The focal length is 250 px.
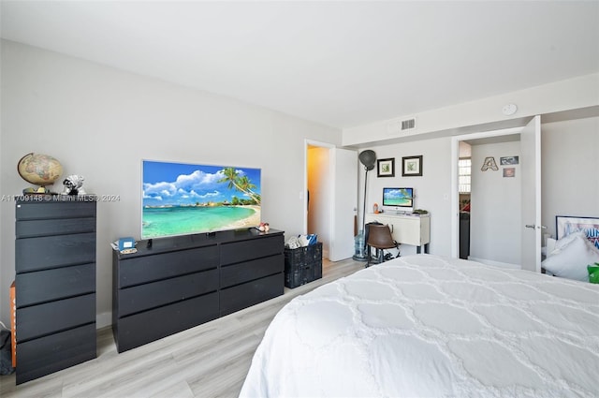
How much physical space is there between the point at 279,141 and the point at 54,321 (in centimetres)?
299

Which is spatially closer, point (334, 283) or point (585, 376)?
point (585, 376)

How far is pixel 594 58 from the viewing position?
2199mm

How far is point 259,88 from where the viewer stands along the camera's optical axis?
9.40ft

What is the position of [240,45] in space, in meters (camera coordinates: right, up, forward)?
(-0.49, 1.26, 2.03)

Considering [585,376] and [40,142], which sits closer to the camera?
[585,376]

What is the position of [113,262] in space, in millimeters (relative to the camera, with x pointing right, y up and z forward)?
(-1637, -561, 2176)

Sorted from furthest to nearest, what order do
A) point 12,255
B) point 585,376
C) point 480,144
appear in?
point 480,144 > point 12,255 > point 585,376

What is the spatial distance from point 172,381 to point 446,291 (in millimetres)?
1860

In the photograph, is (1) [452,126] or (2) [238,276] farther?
(1) [452,126]

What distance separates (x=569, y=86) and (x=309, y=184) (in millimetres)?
3657

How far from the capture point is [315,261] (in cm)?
351

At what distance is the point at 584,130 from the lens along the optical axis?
2906 mm

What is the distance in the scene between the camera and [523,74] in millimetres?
2490

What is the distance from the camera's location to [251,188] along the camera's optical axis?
3.00m

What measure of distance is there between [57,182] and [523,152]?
5.06 m

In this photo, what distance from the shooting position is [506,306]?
124 cm

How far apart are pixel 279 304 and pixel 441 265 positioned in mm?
1735

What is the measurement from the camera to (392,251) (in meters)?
4.50

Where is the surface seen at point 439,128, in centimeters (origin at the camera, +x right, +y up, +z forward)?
(200, 100, 353)

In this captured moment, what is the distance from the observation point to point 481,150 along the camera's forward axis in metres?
4.27

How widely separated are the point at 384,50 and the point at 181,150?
2268 millimetres

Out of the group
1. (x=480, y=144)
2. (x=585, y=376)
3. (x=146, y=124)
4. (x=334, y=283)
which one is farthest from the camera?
(x=480, y=144)
